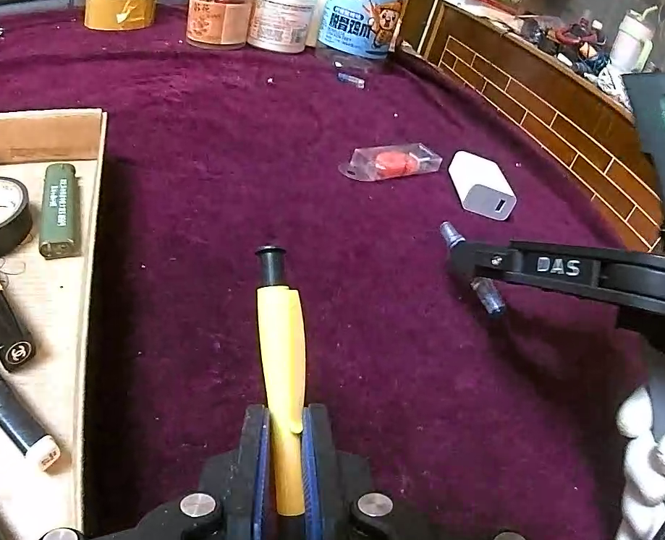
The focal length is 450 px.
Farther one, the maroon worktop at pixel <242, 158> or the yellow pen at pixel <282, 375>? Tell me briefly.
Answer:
That would be the maroon worktop.
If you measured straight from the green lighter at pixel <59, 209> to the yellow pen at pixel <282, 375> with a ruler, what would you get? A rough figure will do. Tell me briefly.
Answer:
Roughly 0.17 m in a straight line.
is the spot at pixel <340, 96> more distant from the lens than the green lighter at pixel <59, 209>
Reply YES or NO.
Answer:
YES.
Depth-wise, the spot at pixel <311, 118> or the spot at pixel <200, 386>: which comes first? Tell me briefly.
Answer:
I'd say the spot at pixel <200, 386>.
